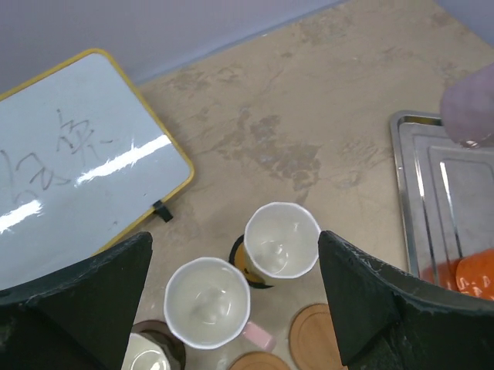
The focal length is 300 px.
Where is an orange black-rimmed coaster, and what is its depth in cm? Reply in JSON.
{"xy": [237, 254], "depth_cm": 41.7}
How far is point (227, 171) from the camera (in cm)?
47.1
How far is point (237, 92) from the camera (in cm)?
53.7
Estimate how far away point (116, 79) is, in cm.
38.8
